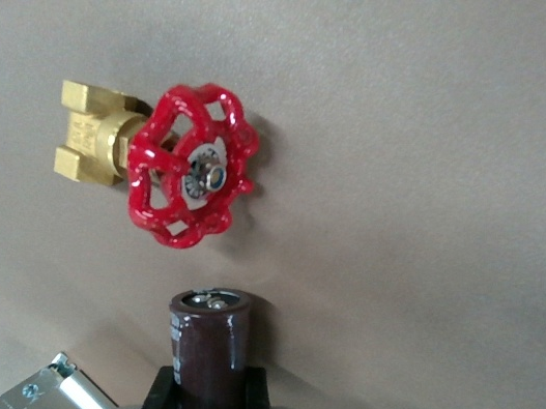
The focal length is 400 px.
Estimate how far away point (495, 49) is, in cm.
11.5
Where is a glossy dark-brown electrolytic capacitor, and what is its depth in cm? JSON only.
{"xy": [209, 378], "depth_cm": 14.1}
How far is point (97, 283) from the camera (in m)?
0.185
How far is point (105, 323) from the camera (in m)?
0.189
